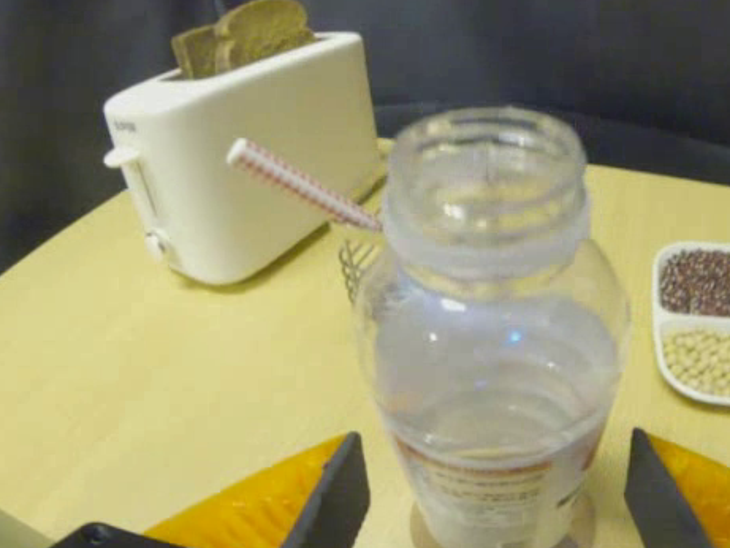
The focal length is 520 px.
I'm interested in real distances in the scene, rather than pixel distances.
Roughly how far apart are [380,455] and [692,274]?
0.219 meters

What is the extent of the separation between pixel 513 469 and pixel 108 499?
0.264 metres

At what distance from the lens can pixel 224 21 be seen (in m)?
0.359

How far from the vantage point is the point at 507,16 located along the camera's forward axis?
552mm

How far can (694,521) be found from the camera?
8.0cm

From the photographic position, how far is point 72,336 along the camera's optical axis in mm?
400

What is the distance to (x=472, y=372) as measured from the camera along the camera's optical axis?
9.4 cm

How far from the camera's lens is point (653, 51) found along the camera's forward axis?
1.529 ft

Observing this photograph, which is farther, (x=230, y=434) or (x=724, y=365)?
(x=230, y=434)

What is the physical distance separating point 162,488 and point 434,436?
0.736 feet

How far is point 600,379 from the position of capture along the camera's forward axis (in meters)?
0.095

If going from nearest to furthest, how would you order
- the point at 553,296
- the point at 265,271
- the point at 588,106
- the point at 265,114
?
the point at 553,296 → the point at 265,114 → the point at 265,271 → the point at 588,106

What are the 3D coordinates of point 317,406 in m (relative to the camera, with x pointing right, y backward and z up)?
(-0.030, -0.286, -0.084)

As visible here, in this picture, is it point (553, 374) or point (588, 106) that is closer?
point (553, 374)

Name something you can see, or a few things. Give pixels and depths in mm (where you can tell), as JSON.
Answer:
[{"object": "striped straw", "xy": [301, 184], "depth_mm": 225}, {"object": "toaster", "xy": [230, 211], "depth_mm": 365}, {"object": "cup", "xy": [358, 263]}, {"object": "bottle", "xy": [494, 338], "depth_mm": 92}, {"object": "table", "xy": [119, 385], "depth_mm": 336}]

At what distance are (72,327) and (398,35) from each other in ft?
1.935

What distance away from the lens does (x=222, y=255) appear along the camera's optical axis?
38.2 centimetres

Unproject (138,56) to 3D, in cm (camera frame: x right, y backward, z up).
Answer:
(-42.0, -76.7, 40.6)
